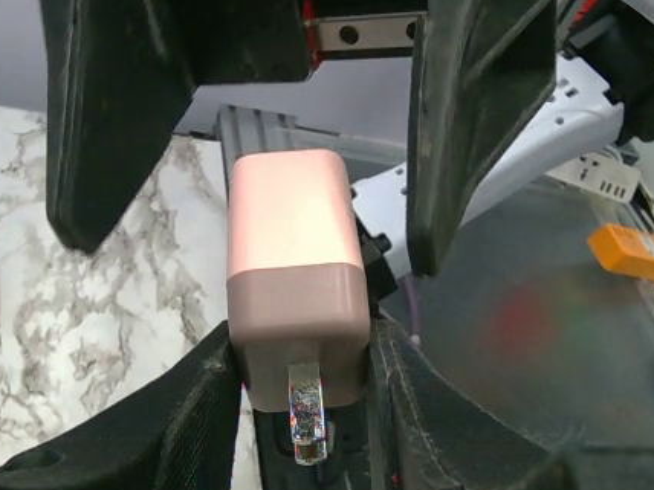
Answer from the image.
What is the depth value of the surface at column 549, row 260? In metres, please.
The distance between the lens and the surface at column 549, row 260 is 0.773 m.

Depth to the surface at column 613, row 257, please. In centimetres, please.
Along the camera's viewing axis, the surface at column 613, row 257 is 78.3 cm out.

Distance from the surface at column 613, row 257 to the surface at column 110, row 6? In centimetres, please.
Going straight from the surface at column 110, row 6 to the surface at column 613, row 257 covers 74.0 cm.

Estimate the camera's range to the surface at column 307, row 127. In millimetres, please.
The camera sees the surface at column 307, row 127 at a depth of 785 mm.

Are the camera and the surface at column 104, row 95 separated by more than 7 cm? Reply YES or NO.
YES.

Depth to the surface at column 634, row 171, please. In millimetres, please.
Looking through the camera, the surface at column 634, row 171 is about 878 mm away.

